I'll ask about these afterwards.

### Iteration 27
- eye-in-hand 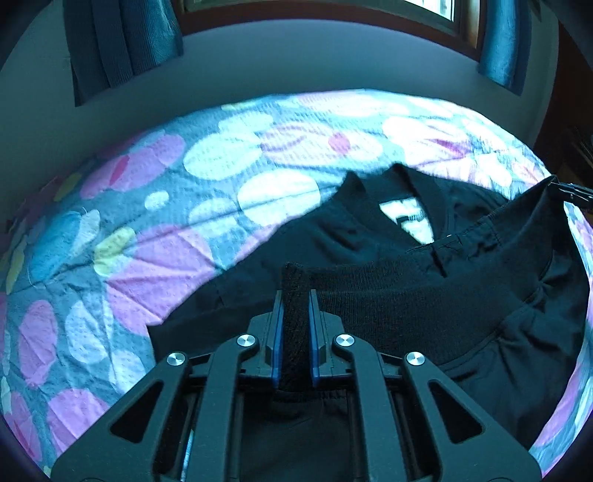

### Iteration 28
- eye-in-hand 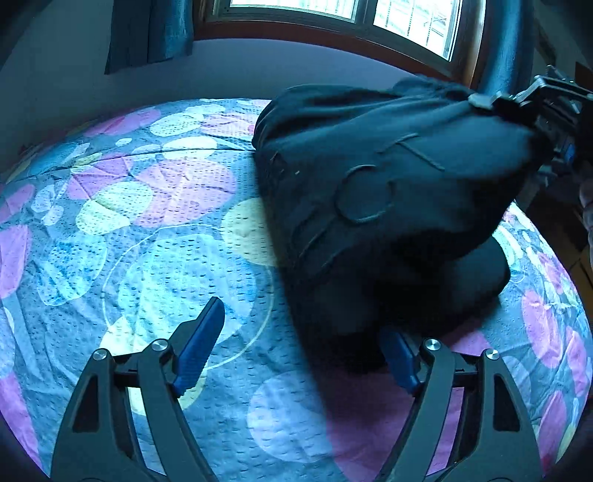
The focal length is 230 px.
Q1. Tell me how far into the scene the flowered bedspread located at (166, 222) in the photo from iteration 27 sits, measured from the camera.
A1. Around 225 mm

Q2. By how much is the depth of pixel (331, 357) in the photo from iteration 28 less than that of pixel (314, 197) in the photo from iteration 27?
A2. 109 mm

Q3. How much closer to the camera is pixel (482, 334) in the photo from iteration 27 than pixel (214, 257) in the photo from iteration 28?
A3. 64 mm

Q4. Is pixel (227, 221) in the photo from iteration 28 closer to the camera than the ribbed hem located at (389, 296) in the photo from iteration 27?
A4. Nope

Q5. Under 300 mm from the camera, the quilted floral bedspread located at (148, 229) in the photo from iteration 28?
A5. Yep

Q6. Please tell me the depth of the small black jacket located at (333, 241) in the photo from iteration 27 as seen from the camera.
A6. Around 196 mm

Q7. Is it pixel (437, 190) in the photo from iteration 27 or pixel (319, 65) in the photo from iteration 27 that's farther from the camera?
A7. Pixel (319, 65) in the photo from iteration 27

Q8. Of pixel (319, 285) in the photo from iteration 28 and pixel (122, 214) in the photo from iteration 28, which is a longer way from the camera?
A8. Pixel (122, 214) in the photo from iteration 28

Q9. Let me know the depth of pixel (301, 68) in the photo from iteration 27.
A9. Around 496 mm

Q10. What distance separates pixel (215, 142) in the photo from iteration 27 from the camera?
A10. Around 303 mm

